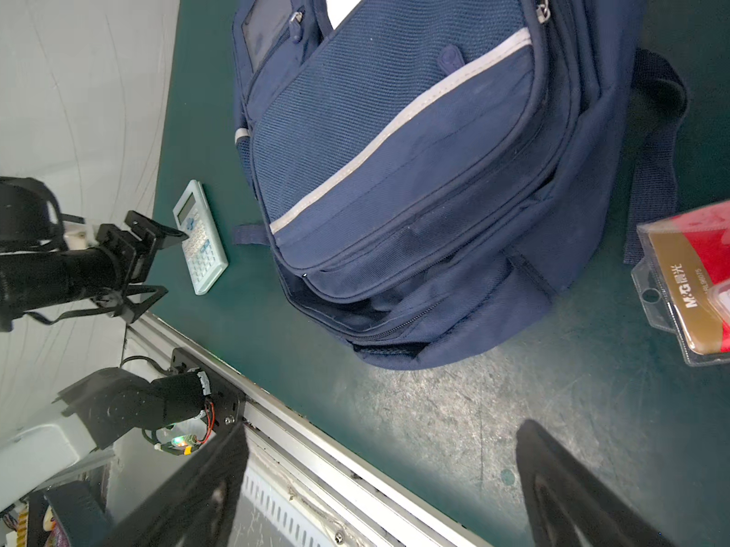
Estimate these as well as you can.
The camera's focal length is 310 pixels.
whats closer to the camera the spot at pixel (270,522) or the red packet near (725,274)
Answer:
The red packet near (725,274)
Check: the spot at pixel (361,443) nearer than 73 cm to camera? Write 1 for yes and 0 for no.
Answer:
1
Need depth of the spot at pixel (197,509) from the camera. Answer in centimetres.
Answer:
Approximately 8.0 cm
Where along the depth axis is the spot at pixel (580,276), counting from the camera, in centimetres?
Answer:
Approximately 21.6 cm
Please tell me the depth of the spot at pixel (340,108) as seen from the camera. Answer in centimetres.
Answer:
Approximately 23.4 cm
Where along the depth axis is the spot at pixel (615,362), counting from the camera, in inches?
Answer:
Approximately 8.0 in
